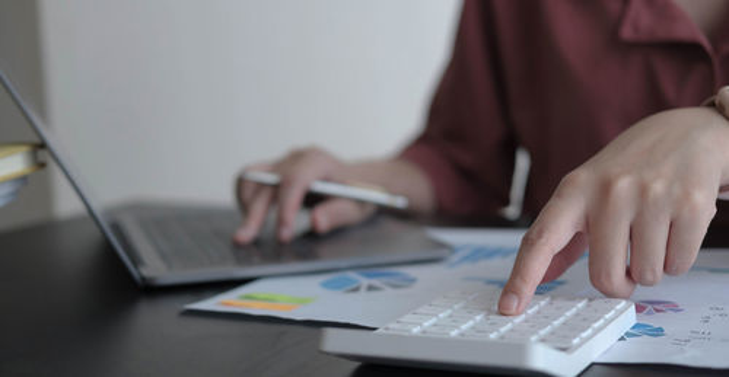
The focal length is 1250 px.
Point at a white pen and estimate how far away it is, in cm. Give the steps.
Pixel: (337, 189)
Edge pixels: (241, 175), (407, 203)
Size in pixels = √((407 − 241)² + (203 − 175)²) = 168 px
Actual size ≈ 13.5 cm
Depth = focal length × actual size ÷ size in pixels = 1250 × 13.5 ÷ 168 = 100.4 cm
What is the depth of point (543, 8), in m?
1.09
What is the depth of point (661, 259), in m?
0.67
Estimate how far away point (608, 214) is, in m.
0.67
